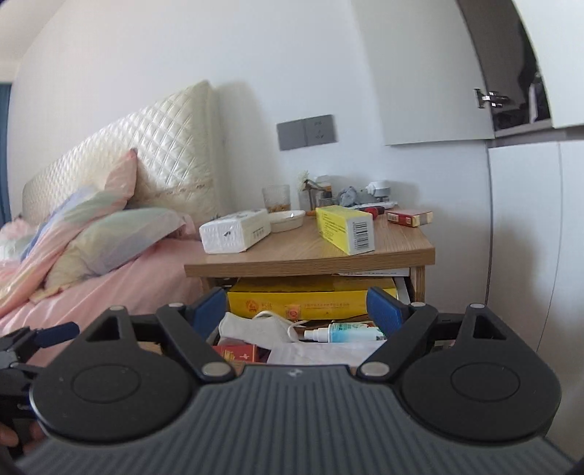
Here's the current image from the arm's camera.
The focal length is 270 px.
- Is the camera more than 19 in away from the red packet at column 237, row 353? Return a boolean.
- False
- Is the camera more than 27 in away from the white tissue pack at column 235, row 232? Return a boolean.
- False
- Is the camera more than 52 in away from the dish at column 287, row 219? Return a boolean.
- False
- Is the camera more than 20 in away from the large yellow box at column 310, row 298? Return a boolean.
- False
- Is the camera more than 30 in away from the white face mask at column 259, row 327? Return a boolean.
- False
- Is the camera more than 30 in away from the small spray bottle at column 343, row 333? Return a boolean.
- False
